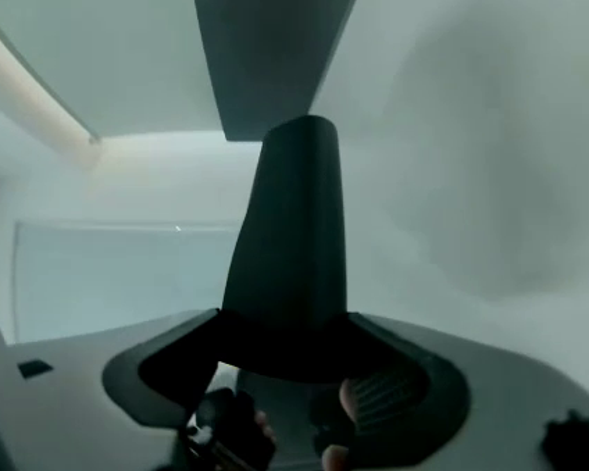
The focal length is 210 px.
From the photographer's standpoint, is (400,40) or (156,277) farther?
(156,277)

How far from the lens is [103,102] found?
0.521m

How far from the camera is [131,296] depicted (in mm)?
787

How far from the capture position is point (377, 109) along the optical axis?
8.72 inches

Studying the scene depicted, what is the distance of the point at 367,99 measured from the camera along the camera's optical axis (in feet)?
0.779

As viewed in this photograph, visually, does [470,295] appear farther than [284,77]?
No

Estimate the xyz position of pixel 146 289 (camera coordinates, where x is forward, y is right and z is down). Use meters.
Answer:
(0.800, -0.640, 0.255)

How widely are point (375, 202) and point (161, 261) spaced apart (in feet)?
2.941

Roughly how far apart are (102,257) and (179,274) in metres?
0.420

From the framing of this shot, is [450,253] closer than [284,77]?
Yes

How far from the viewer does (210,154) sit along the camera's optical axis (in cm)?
86.9

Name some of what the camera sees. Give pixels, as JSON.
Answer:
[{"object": "case", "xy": [289, 257]}]

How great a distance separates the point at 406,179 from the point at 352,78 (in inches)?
7.86

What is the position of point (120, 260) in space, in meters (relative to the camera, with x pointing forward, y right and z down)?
(0.792, -0.790, 0.138)

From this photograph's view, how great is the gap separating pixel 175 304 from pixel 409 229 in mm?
923

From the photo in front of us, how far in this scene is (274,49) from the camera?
0.300m

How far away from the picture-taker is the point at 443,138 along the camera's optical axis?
5.53 inches

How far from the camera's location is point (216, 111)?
0.700m
